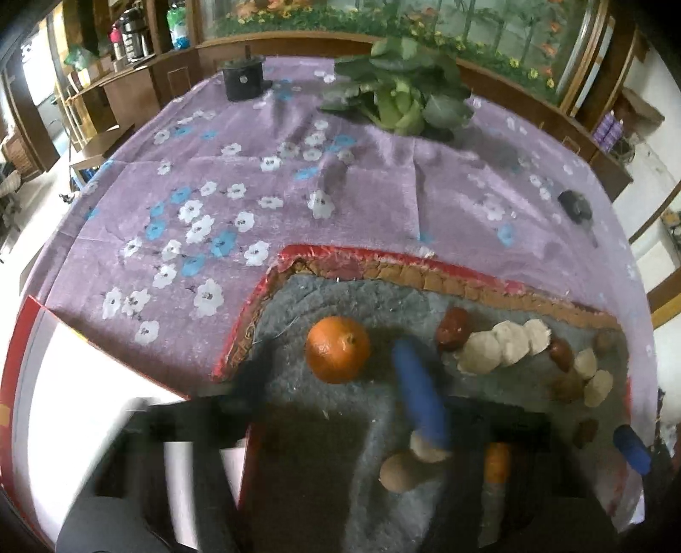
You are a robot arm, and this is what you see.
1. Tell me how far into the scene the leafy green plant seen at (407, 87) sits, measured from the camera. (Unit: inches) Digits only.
8.5
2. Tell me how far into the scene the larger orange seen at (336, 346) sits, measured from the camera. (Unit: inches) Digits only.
4.6
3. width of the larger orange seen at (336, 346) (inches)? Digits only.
1.2
